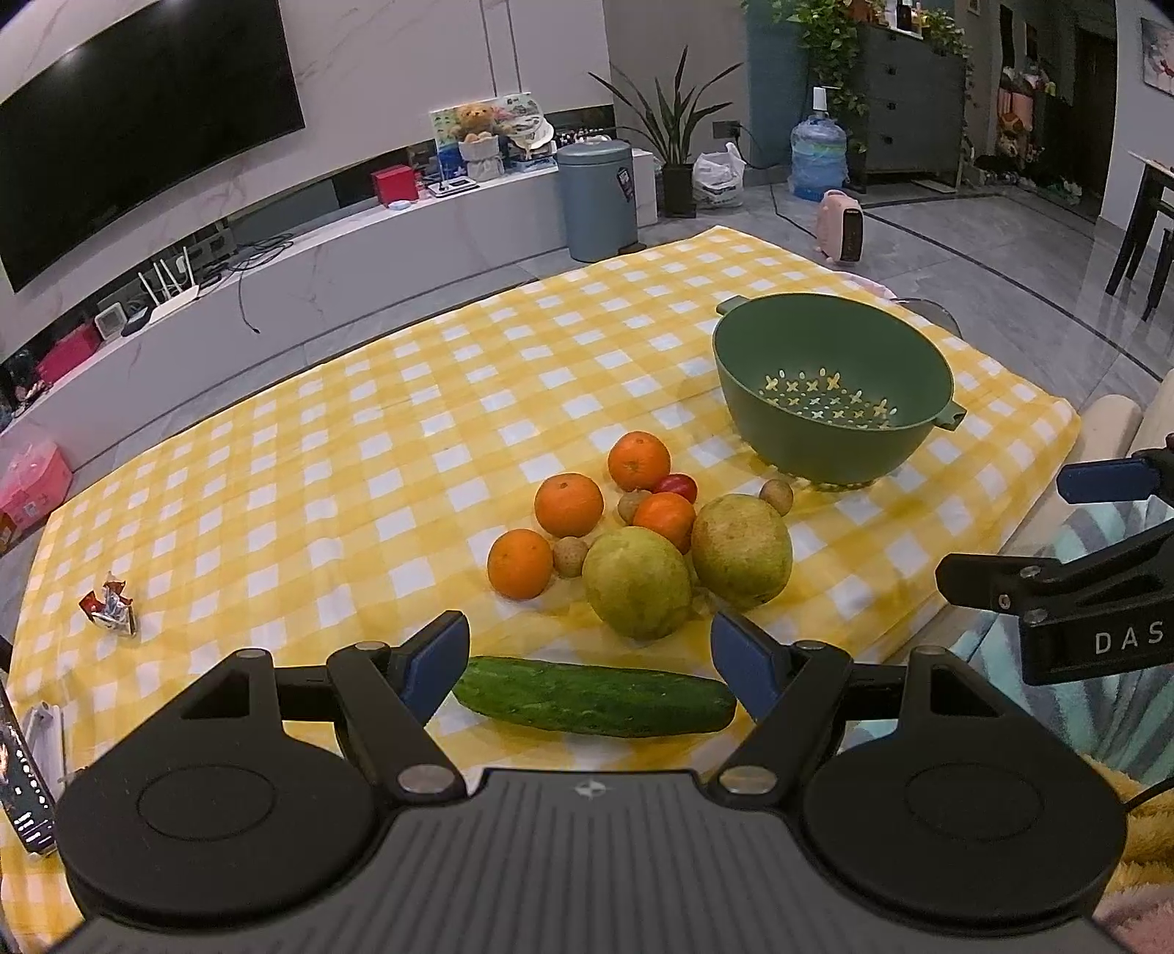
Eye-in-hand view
Q: Distance of the orange at (569, 501) from the lens?
A: 36.8 cm
Q: What's the minimum gripper opening that fits around the orange at (569, 501)?
A: 4.7 cm
Q: Which is more close to camera, the green colander at (833, 389) or the cucumber at (560, 697)?
A: The cucumber
Q: The grey bin at (596, 183) or the small brown fruit at (569, 551), farther from camera?
A: The grey bin
